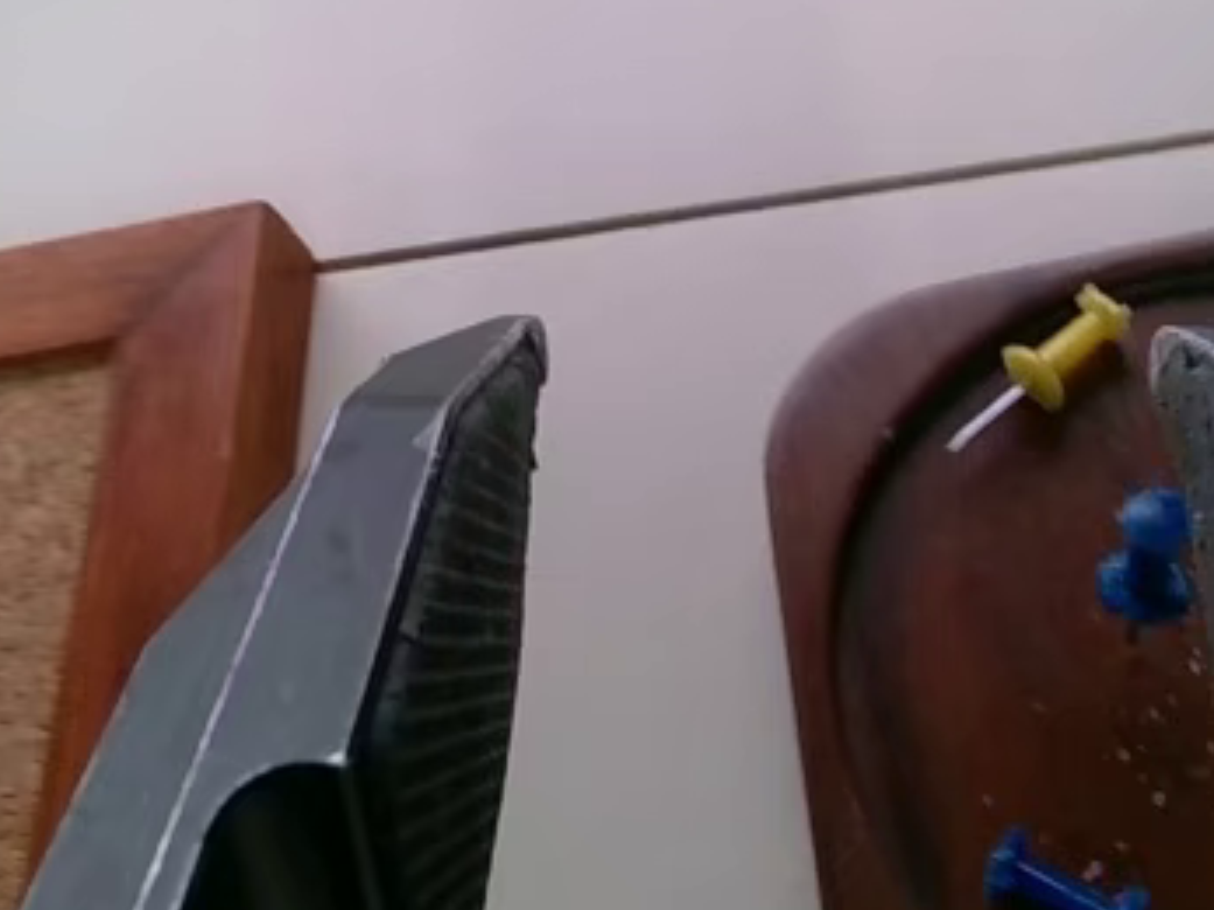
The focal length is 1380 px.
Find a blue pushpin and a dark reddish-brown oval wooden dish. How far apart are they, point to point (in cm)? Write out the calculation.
Blue pushpin: at (1142, 582), depth ≈ 16.9 cm
Dark reddish-brown oval wooden dish: at (970, 687), depth ≈ 17.0 cm
Gap across the image ≈ 2.5 cm
Depth gap = 17.0 − 16.9 = 0.1 cm
Straight-line distance = √(gap across the image² + depth gap²) = √(2.5² + 0.1²) = 2.5 cm
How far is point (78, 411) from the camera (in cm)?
22.2
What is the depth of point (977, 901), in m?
0.16
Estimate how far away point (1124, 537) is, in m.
0.17
